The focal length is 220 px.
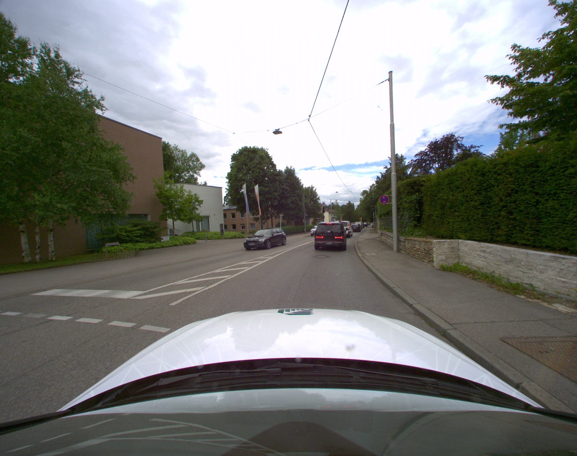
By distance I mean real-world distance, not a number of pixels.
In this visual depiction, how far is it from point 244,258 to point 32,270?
8.48m

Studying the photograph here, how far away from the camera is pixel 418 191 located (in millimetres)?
9819

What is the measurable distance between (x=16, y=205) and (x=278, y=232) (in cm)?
1244

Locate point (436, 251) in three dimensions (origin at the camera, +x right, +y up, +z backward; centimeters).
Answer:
(454, -75, -681)

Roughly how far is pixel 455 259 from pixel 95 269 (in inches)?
526

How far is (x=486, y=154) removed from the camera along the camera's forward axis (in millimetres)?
5942

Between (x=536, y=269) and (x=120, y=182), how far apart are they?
54.0ft

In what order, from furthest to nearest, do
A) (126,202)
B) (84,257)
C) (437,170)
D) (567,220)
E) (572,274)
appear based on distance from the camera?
(84,257) > (126,202) > (437,170) > (567,220) > (572,274)

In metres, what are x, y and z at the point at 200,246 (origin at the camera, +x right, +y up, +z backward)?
(-7.66, -1.66, -18.07)

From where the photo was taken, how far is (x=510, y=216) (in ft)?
17.0

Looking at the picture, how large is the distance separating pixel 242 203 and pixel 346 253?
23.8m

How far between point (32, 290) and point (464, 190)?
12.8 meters

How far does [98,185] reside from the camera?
33.8ft

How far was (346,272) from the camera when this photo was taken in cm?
714

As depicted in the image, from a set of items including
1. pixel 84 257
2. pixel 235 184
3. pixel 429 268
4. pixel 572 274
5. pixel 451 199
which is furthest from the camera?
pixel 235 184

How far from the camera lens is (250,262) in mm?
9031

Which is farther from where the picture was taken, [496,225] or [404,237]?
[404,237]

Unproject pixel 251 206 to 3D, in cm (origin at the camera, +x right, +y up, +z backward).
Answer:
(-679, 333, -3612)

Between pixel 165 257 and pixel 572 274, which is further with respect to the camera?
pixel 165 257

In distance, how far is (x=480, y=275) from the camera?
212 inches

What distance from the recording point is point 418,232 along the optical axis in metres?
9.07

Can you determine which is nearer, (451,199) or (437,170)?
(451,199)

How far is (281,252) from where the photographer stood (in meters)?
11.9
